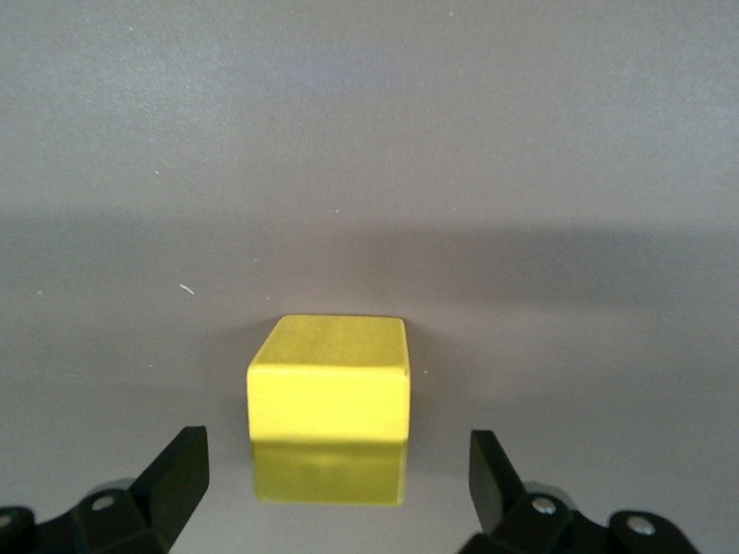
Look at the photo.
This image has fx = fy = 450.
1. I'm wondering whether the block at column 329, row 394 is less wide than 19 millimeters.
no
